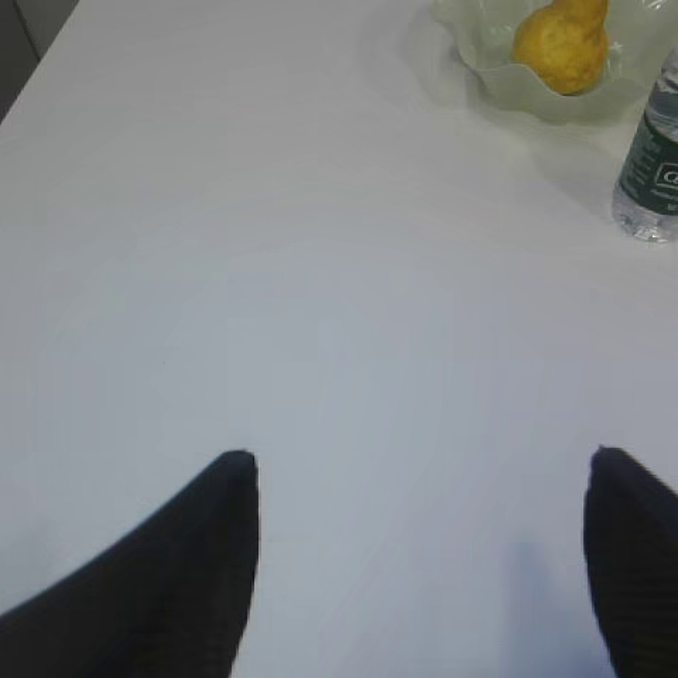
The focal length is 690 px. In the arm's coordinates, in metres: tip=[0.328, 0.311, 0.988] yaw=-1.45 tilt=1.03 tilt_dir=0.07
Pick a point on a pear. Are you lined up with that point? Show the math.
Pear: at (567, 43)
Where the gripper would land if lowered vertically: below the image
Offset right in the image ≈ 0.115 m
Offset up in the image ≈ 0.394 m
Image right, in the arm's axes = (cos(yaw), sin(yaw)) = (cos(-1.45), sin(-1.45)) = (0.121, -0.993)
Image up, in the arm's axes = (-sin(yaw), cos(yaw)) = (0.993, 0.121)
Move = offset right * image right + offset up * image up = 0.115 * (0.121, -0.993) + 0.394 * (0.993, 0.121) = (0.405, -0.067) m
New position = tip + move = (0.328, 0.311) + (0.405, -0.067) = (0.733, 0.244) m
Distance to move = sqrt(0.405^2 + (-0.067)^2) = 0.411 m
Lined up (within 0.02 m)? 0.411 >= 0.02, so no
